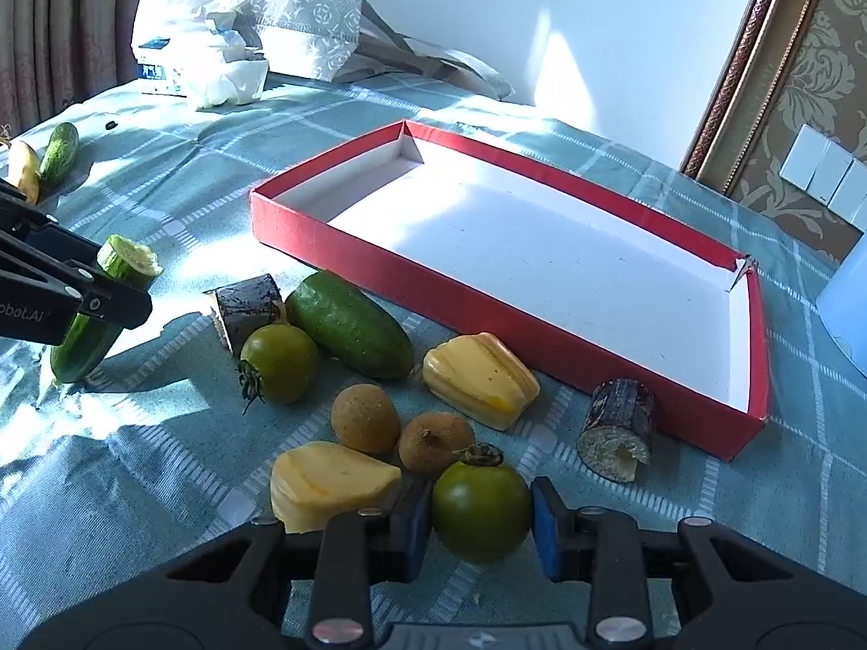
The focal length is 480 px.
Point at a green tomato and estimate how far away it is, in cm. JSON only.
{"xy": [479, 498], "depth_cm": 12.7}
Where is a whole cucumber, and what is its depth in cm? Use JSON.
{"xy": [325, 306], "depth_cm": 21.0}
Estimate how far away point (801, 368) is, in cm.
32.1
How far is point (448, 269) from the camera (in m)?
0.29
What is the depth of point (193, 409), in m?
0.19
